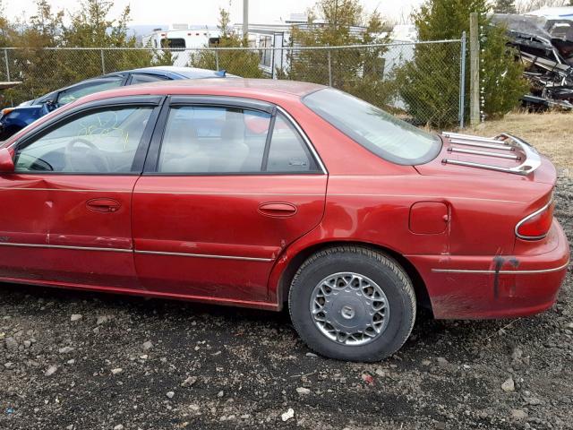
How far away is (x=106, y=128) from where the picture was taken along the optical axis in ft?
11.9

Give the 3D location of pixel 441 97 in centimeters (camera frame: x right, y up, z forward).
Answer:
(314, 238, 1134)

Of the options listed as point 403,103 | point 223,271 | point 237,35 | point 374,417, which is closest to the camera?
point 374,417

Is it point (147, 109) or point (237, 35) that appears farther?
point (237, 35)

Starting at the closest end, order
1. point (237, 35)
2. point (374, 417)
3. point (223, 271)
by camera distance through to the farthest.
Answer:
point (374, 417) < point (223, 271) < point (237, 35)

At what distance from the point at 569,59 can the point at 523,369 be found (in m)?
13.8

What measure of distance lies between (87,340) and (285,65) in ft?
36.1

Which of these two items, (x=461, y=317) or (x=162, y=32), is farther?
(x=162, y=32)

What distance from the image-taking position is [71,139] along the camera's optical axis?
3693 millimetres

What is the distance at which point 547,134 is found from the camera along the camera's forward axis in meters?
10.3

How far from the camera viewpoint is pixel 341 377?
307cm

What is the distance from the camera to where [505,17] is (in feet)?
50.5

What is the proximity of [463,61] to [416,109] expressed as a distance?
138cm

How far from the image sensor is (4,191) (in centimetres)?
364

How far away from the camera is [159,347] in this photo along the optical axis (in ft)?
11.2

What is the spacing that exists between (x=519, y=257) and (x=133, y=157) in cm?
230

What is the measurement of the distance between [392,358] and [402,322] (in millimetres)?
306

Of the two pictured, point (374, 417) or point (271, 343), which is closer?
point (374, 417)

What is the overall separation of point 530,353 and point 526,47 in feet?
43.5

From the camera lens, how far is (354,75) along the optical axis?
1223cm

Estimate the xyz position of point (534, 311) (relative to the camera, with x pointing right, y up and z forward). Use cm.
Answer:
(134, -52, 302)

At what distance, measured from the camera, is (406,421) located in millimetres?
2695

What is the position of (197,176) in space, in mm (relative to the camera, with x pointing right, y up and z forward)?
(-526, 225, 3314)
